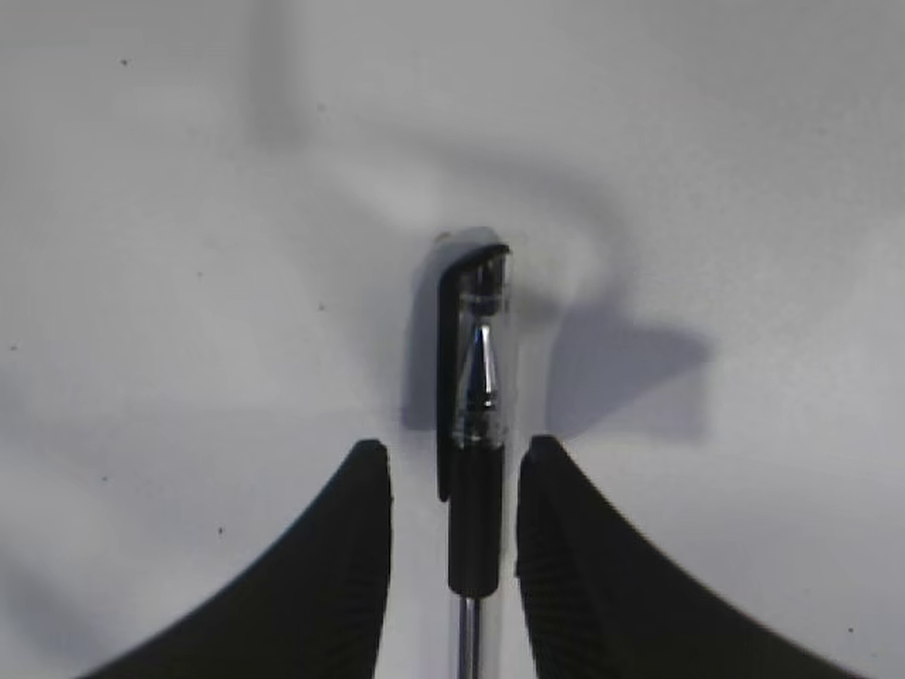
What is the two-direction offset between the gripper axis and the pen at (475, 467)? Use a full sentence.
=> Pointing the fingers straight at the pen at (475, 467) calls for a shift of 0.5 centimetres right and 0.7 centimetres down.
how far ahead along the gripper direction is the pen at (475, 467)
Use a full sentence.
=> The gripper's remaining advance to be level with the pen at (475, 467) is 0.7 centimetres.
